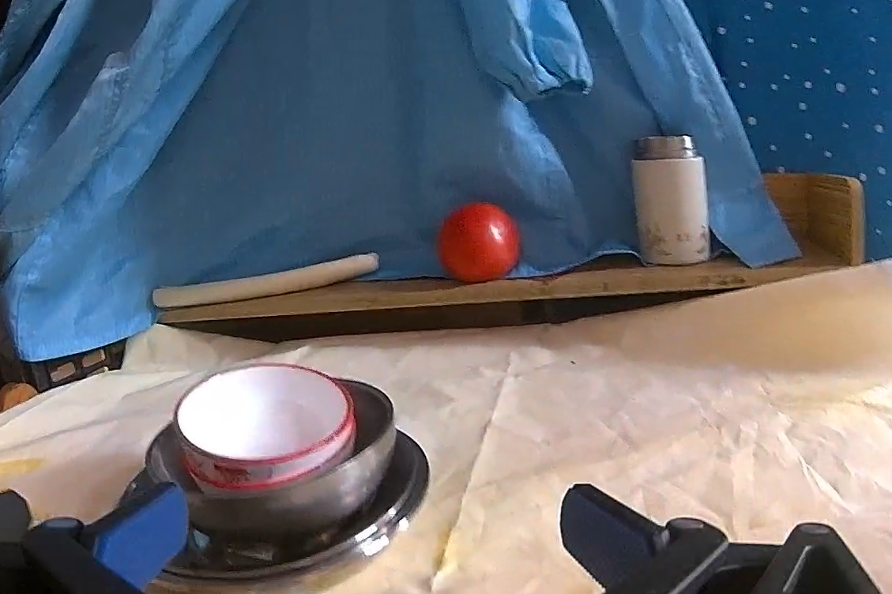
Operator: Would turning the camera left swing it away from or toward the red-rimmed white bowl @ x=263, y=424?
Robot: Toward
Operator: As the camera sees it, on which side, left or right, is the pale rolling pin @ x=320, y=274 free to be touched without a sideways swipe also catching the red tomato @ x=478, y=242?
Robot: Left
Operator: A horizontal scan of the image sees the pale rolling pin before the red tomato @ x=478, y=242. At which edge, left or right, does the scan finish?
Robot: Right
